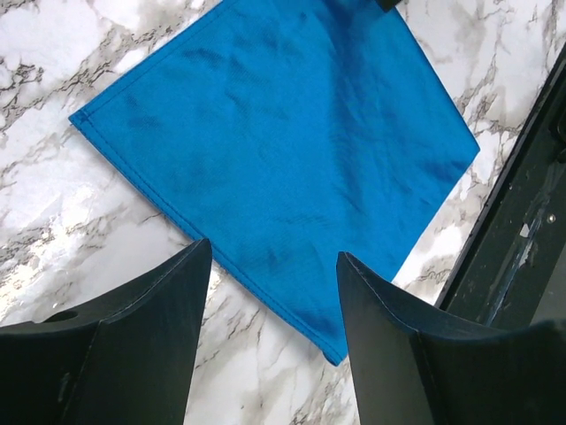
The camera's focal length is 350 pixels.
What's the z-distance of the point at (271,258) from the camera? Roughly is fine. roughly 10 inches
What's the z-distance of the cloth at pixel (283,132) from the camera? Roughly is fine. roughly 10 inches
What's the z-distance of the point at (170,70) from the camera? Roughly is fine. roughly 9 inches
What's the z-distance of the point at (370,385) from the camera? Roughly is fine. roughly 4 inches
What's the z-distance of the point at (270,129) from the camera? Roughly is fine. roughly 10 inches
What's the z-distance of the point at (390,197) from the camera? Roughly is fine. roughly 12 inches
